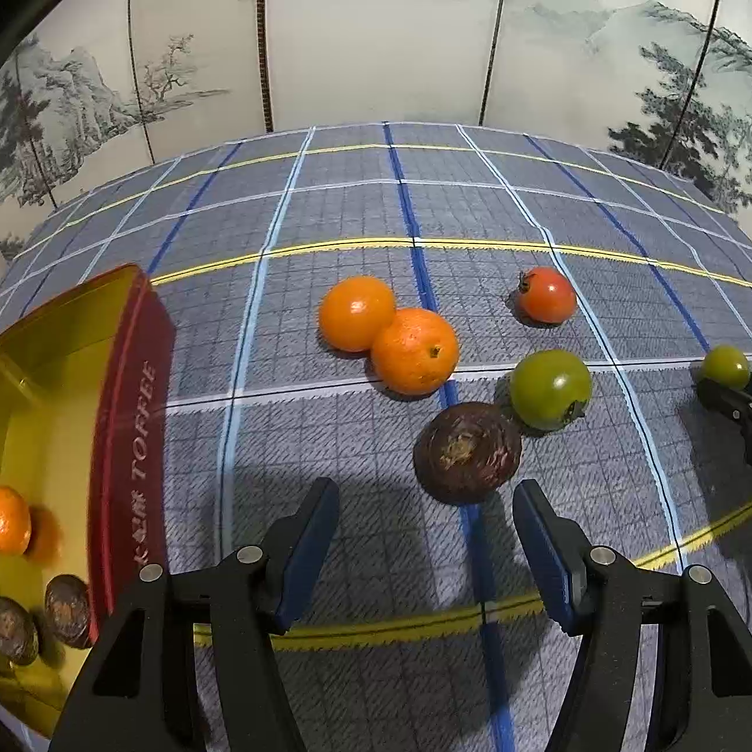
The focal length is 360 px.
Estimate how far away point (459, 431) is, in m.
0.130
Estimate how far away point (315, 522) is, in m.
0.091
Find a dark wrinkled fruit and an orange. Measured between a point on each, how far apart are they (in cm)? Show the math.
Dark wrinkled fruit: pixel (469, 450), depth ≈ 12.6 cm
Orange: pixel (415, 356), depth ≈ 14.3 cm
Offset across the image ≈ 4.0 cm
Depth offset = 14.3 - 12.6 = 1.7 cm
Total distance = √(offset across the image² + depth offset²) = √(4.0² + 1.7²) = 4.3 cm
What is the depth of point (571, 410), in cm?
13.6
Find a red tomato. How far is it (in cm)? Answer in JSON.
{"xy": [546, 293], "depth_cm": 17.8}
